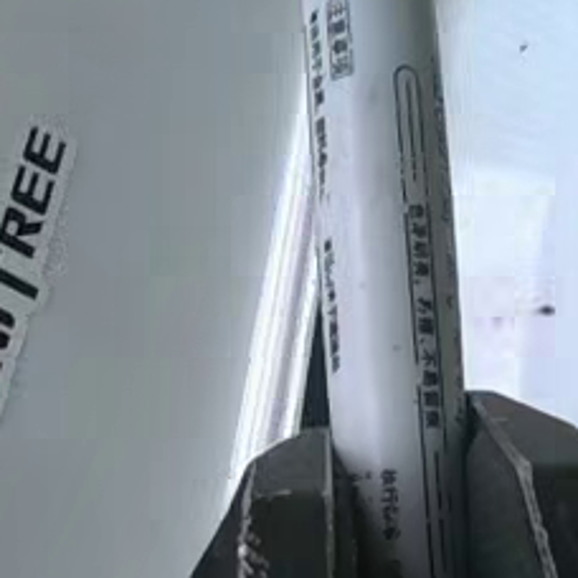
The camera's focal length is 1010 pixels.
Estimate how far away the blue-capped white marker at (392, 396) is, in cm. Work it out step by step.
Real size: about 1.3 cm
Opposite edges: (327, 401), (466, 391)
Size in pixels = sqrt((466 - 327)^2 + (401 - 391)^2) = 139 px
Distance from the camera = focal length * real size / size in pixels = 1010 * 1.3 / 139 = 9.4 cm
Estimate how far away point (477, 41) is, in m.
0.201
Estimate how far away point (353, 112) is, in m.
0.097
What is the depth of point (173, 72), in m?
0.186
